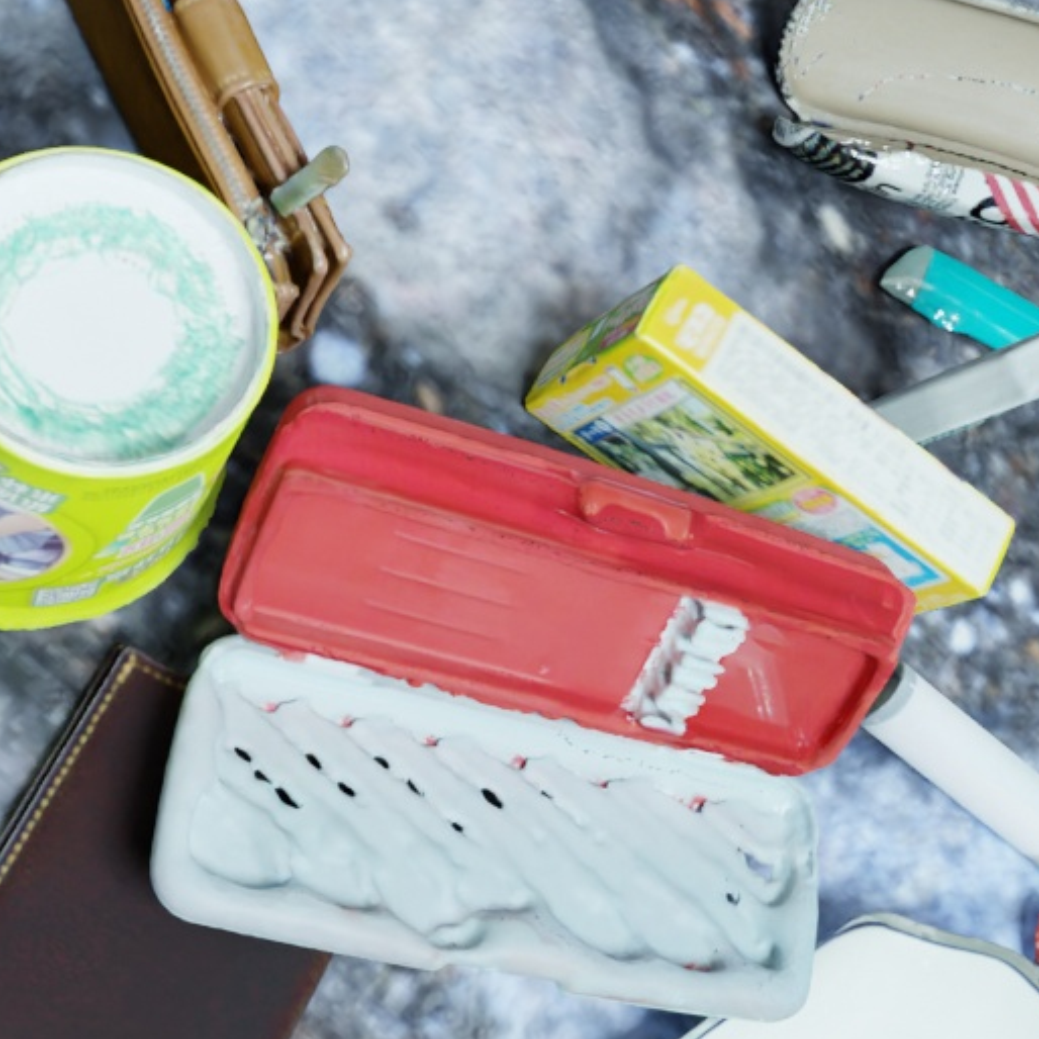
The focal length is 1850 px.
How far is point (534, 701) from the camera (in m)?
0.500
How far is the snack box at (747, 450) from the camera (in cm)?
59.2
